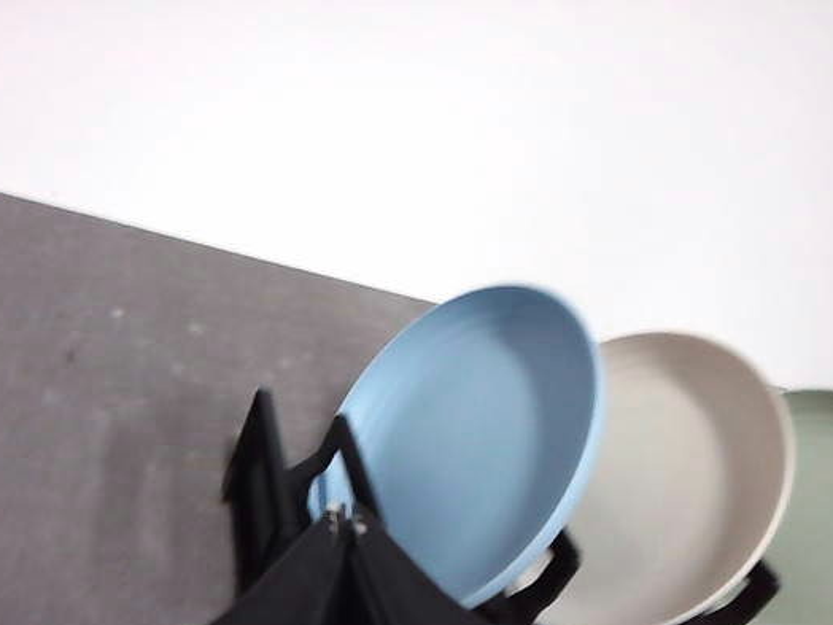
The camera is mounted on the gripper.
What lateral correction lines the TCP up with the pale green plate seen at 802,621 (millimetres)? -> Right by 287 millimetres.
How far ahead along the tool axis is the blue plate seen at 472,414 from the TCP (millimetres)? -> 274 millimetres.
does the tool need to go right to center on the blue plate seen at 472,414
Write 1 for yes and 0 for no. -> 1
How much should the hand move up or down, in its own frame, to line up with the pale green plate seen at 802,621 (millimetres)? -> Down by 228 millimetres.
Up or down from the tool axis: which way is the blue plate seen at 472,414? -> Down.
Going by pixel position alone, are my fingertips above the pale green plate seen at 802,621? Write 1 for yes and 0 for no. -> 1.
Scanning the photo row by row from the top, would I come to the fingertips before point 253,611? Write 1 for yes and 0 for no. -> 1.
